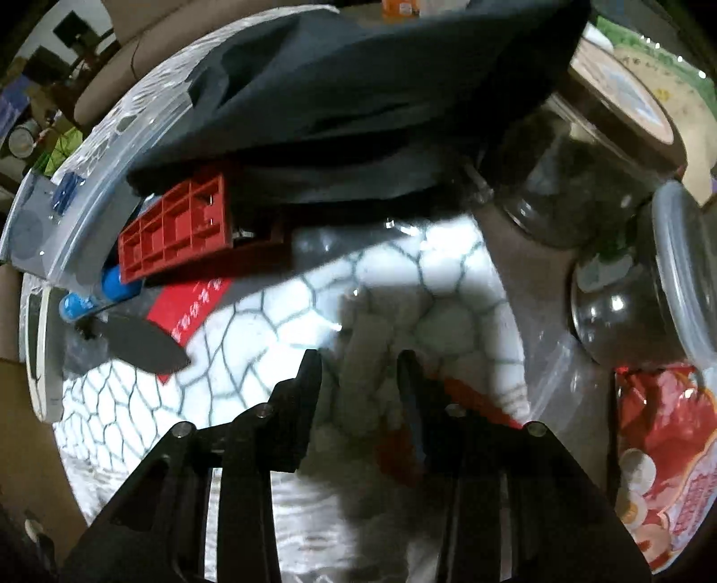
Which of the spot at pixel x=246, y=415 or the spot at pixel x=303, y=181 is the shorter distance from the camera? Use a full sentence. Between the spot at pixel x=246, y=415 and the spot at pixel x=303, y=181, the lens is nearest to the spot at pixel x=246, y=415.
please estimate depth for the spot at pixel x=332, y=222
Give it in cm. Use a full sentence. By my estimate, the spot at pixel x=332, y=222 is 16 cm from the camera.
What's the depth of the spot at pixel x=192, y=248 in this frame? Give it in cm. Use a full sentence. From the lens, the spot at pixel x=192, y=248 is about 10 cm away.
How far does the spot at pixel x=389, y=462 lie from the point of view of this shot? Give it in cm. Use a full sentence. The photo places the spot at pixel x=389, y=462 at a depth of 12 cm.
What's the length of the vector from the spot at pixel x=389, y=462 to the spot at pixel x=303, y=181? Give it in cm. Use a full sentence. A straight line from the spot at pixel x=389, y=462 to the spot at pixel x=303, y=181 would be 14 cm long.
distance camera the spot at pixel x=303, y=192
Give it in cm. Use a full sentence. Measured from the camera, the spot at pixel x=303, y=192 is 11 cm away.
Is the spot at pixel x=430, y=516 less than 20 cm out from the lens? Yes
